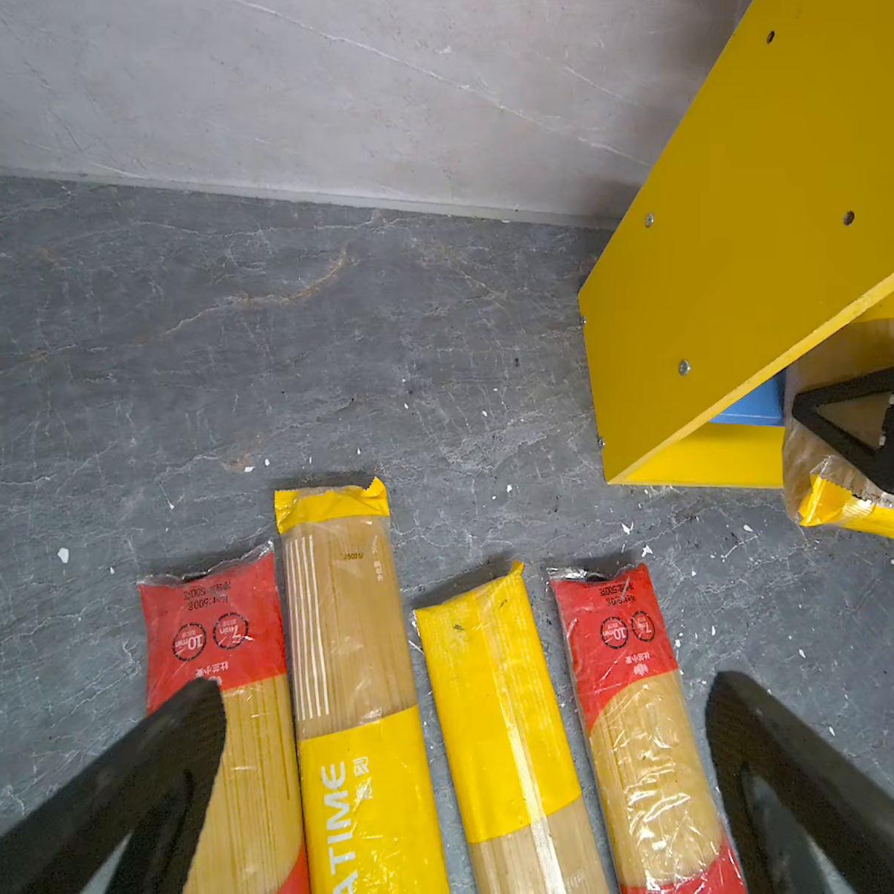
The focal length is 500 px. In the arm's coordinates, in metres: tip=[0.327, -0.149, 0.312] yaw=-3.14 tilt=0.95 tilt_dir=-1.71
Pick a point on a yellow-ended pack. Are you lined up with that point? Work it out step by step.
Yellow-ended pack: at (506, 743)
Where the gripper would land, going straight down: (385, 702)
Offset right in the picture: about 0.082 m
Offset up in the picture: about -0.024 m
Picture right, in the arm's axes = (cos(yaw), sin(yaw)) = (cos(-3.14), sin(-3.14)) = (-1.000, -0.002)
Picture up, in the arm's axes = (-sin(yaw), cos(yaw)) = (0.002, -1.000)
Move = offset right * picture right + offset up * picture up = 0.082 * (-1.000, -0.002) + (-0.024) * (0.002, -1.000) = (-0.082, 0.024) m
Goal = tip + move = (0.327, -0.149) + (-0.082, 0.024) = (0.245, -0.125) m
Length of the move = sqrt((-0.082)^2 + 0.024^2) = 0.085 m
Lined up (within 0.02 m)? 0.085 >= 0.02, so no
